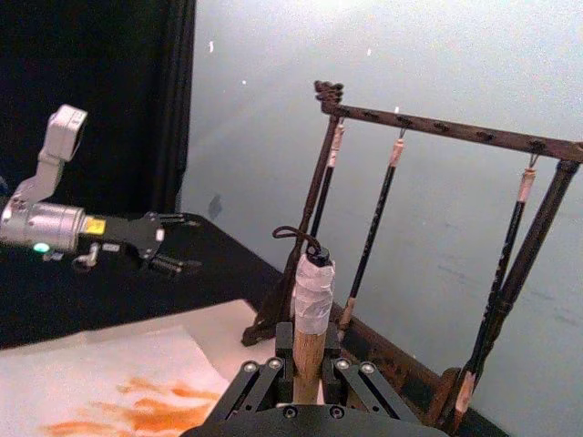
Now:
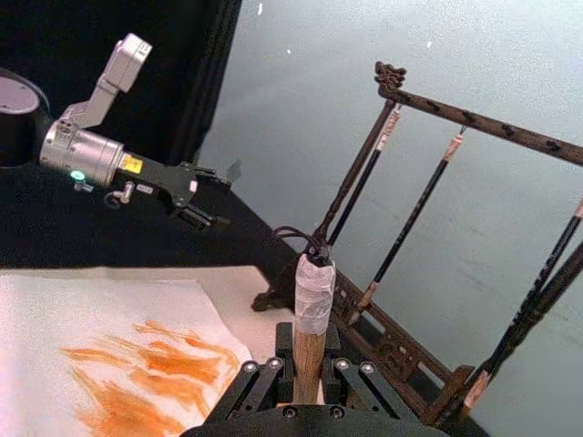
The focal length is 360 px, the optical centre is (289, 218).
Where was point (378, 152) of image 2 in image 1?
[331, 169]
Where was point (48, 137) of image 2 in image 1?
[4, 217]
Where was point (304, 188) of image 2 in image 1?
[282, 212]
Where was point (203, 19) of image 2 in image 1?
[159, 67]
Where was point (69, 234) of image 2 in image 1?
[48, 304]
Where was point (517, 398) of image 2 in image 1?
[522, 388]
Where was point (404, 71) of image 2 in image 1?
[340, 86]
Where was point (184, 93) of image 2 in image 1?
[154, 140]
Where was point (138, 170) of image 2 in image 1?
[101, 231]
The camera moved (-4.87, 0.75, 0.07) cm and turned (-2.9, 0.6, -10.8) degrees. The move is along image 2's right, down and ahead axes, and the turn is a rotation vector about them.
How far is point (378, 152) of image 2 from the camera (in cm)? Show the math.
Match in image 1: (331, 169)
Lens distortion: small
With the camera's turn undone = (331, 169) rotated by (2.9, -0.6, 10.8) degrees = (338, 159)
Parallax in x = 338 − 378 = -40 px
Pixels from centre = 338 − 289 = 49 px
Depth = (focal length × move right − pixels from centre × move ahead) / parallax = (360 × (-4.87) − 49 × 0.07) / (-40) = (-1753.2 − 3.43) / (-40) = -1756.63 / (-40) = 43.9 cm
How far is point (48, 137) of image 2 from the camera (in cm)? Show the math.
Match in image 1: (4, 217)
Lens distortion: small
With the camera's turn undone = (4, 217) rotated by (2.9, -0.6, 10.8) degrees = (3, 144)
Parallax in x = 3 − 48 = -45 px
Pixels from centre = 3 − 289 = -286 px
Depth = (focal length × move right − pixels from centre × move ahead) / parallax = (360 × (-4.87) − (-286) × 0.07) / (-45) = (-1753.2 − (-20.02)) / (-45) = -1733.18 / (-45) = 38.5 cm
